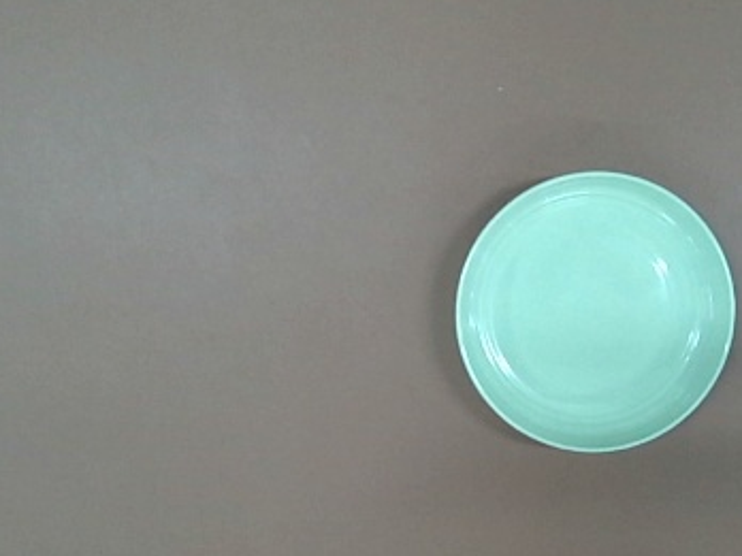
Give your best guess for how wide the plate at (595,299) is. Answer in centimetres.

19.9 centimetres

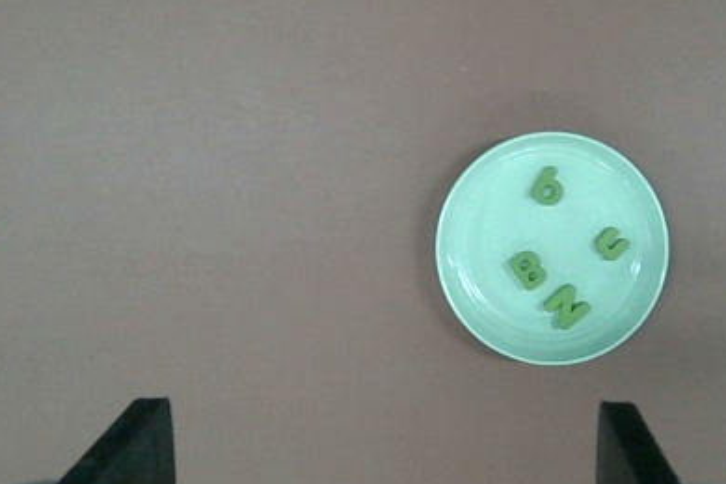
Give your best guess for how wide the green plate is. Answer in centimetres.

19.9 centimetres

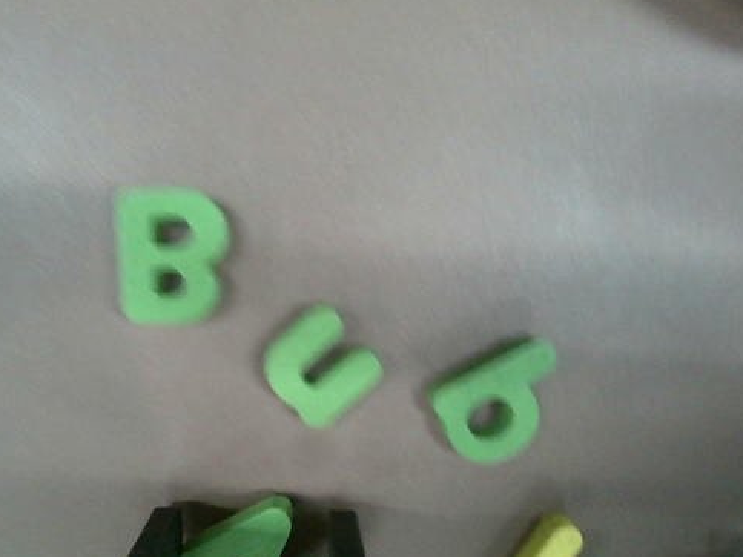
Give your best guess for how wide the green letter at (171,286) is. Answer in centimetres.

2.4 centimetres

